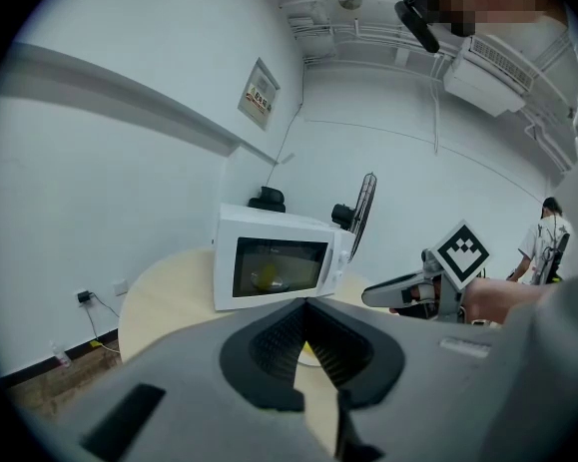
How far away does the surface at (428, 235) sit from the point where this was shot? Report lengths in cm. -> 129.0 cm.
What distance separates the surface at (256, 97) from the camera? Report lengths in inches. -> 42.1 in.
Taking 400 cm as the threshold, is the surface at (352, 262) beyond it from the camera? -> No.
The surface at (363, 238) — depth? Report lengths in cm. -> 156.2 cm.
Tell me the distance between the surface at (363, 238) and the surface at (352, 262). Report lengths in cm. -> 30.8 cm.
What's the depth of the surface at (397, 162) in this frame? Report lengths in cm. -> 133.7 cm.
